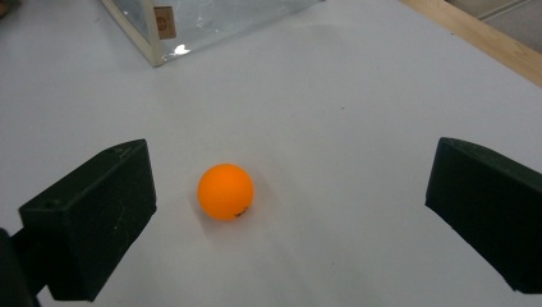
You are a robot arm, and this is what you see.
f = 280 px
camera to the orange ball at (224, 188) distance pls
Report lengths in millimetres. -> Its depth is about 187 millimetres.
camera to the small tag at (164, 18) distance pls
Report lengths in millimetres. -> Its depth is about 269 millimetres.
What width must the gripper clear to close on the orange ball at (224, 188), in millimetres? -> I'd put it at 38 millimetres.
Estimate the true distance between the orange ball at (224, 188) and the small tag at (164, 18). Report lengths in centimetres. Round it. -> Just about 19 centimetres.
